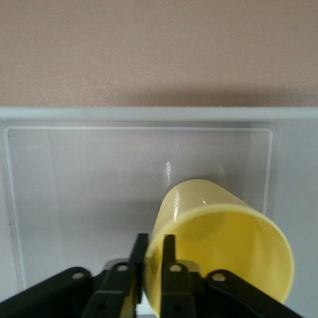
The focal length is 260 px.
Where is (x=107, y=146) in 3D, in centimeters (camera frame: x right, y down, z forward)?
(-4.1, -1.0, 20.5)

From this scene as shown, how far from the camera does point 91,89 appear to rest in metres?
0.198

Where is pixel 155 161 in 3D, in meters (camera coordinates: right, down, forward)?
(-0.003, 0.002, 0.206)

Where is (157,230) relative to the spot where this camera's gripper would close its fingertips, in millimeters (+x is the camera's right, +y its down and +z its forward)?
(2, -25, -24)

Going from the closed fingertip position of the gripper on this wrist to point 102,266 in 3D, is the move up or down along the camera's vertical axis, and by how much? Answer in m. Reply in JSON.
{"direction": "down", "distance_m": 0.030}

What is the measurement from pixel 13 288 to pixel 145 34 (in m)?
0.240

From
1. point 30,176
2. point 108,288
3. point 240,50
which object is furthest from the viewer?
point 30,176

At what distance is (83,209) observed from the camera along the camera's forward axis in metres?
0.217

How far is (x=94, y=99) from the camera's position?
199mm

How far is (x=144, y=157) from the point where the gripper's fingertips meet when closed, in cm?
7.8

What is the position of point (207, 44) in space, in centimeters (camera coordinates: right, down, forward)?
(3.5, -8.4, 18.7)

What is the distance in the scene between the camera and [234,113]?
7.67 inches

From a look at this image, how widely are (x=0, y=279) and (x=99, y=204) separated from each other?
112 millimetres

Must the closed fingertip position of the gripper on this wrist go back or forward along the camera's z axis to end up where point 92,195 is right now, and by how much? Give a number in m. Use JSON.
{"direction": "forward", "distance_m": 0.050}

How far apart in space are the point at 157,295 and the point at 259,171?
0.124 metres

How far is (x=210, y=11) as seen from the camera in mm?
183

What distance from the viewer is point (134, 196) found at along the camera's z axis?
21.3 cm

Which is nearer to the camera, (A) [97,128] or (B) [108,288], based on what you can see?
(B) [108,288]

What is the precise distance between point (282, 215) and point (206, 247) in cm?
6.9

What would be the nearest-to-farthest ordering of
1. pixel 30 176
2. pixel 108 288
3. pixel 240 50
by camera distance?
pixel 108 288 < pixel 240 50 < pixel 30 176

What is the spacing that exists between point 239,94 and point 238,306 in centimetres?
14.7

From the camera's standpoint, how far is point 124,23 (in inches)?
7.39

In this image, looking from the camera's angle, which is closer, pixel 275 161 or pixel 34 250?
pixel 275 161

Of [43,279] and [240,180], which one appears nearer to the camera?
[240,180]

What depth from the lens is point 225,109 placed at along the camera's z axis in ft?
0.639

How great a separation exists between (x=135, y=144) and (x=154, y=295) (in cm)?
11.0

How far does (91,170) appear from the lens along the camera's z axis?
0.689ft
